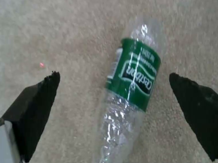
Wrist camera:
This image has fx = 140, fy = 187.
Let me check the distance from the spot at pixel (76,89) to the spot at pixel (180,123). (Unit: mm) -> 173
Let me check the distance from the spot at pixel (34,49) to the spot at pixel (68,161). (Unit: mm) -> 172
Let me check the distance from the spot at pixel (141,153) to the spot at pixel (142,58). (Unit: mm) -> 112
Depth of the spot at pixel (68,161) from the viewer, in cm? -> 21.5
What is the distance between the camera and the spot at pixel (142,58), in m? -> 0.173
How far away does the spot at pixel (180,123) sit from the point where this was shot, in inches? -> 8.3
